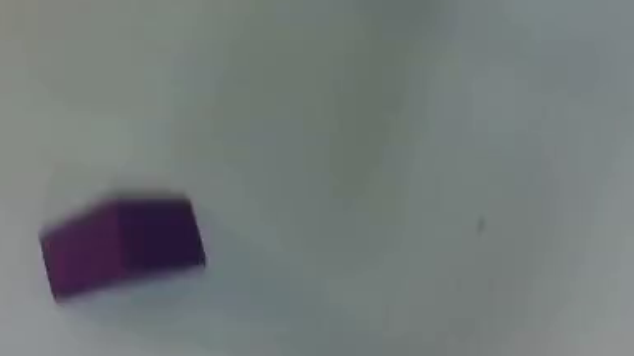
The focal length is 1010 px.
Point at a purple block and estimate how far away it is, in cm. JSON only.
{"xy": [129, 237], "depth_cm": 34.9}
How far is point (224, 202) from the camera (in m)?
0.38
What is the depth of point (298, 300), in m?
0.37
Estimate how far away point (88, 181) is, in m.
0.38
